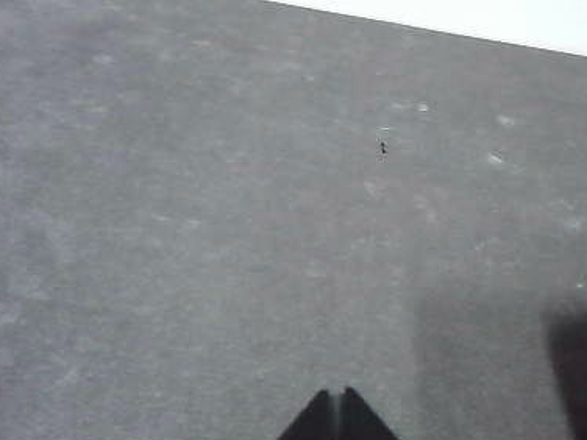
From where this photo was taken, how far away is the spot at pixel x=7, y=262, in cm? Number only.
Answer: 33.6
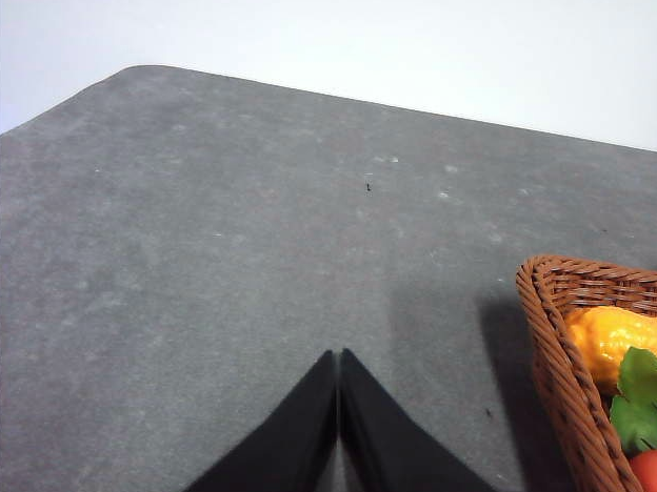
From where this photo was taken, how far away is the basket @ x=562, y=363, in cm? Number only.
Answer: 21.4
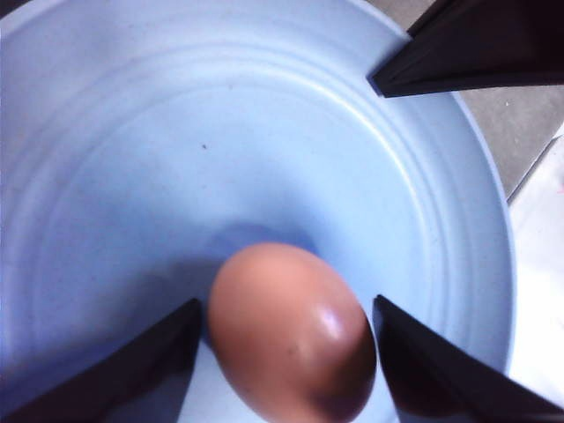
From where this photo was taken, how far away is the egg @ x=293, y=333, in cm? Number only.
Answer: 10.4
